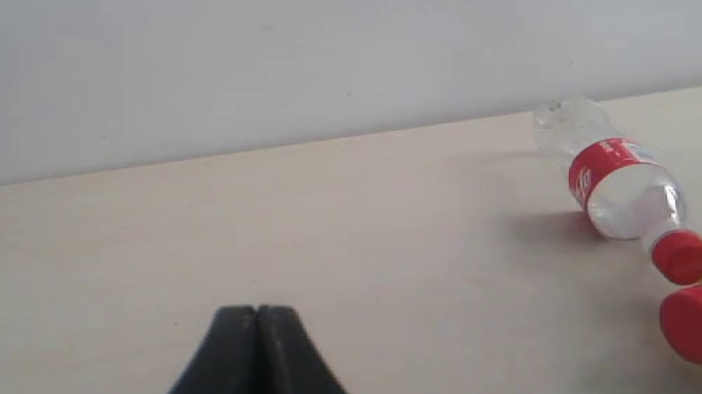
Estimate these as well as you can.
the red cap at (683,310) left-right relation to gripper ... right
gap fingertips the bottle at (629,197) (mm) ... 440
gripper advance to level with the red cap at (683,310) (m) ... 0.227
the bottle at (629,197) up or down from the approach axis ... down
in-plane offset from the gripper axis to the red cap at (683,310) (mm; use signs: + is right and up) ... (230, -130)
